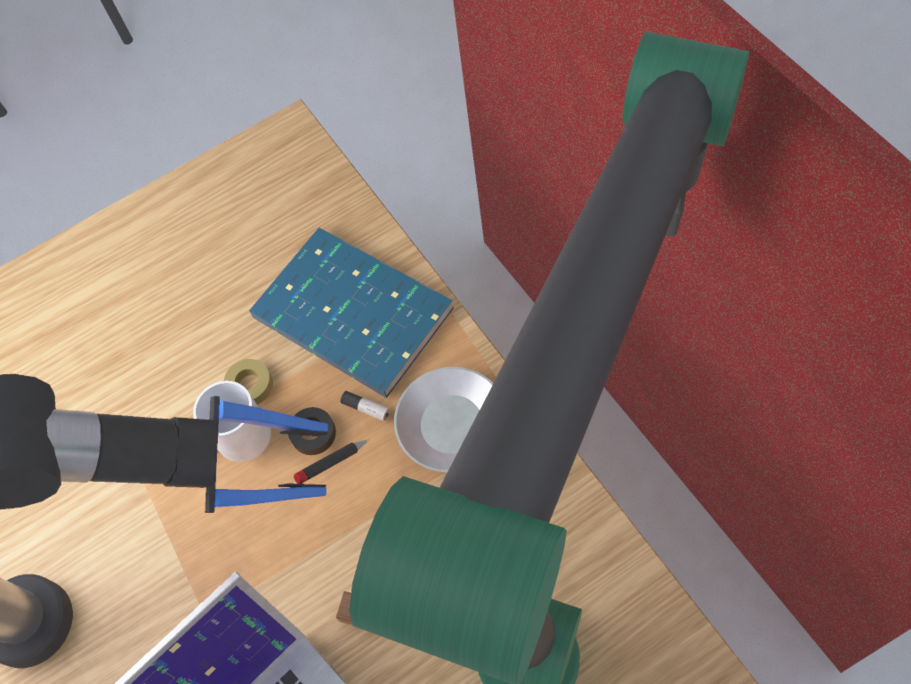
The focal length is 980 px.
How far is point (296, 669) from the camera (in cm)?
114.6
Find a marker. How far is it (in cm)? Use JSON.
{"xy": [328, 461], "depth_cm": 100.9}
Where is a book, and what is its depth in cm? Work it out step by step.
Pixel: (352, 311)
Edges: (322, 358), (380, 261)
Apparent size = √((380 - 322)² + (358 - 261)²) = 113 px
True size ≈ 16.4 cm
Depth = focal length · true size / apparent size = 980 · 16.4 / 113 = 142.2 cm
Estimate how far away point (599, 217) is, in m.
0.741
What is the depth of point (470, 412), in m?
1.282
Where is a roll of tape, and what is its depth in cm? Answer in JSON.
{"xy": [255, 370], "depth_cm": 132.4}
